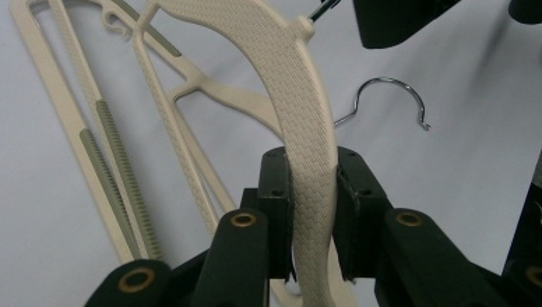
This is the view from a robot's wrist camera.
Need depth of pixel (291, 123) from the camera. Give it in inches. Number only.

3.5

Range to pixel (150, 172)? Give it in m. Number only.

0.178

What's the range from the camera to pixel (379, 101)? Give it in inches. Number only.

8.1

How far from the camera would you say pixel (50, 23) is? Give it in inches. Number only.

8.9

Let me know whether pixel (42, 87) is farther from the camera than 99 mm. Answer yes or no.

yes

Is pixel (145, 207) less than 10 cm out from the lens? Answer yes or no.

no

